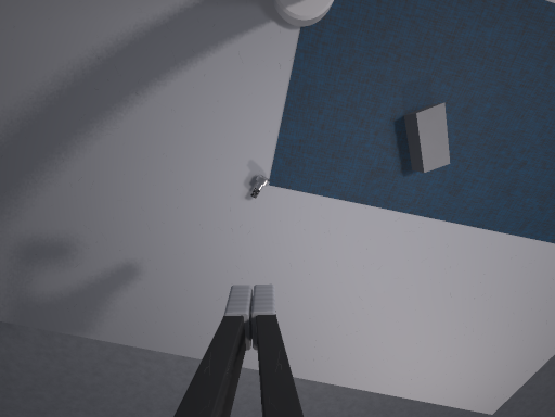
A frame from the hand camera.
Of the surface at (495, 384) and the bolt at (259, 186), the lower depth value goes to the bolt at (259, 186).
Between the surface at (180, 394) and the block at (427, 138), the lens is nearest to the block at (427, 138).
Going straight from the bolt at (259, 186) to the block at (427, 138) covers 27cm.
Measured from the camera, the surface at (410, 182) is 37cm away.
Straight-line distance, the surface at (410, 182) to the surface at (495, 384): 67cm.
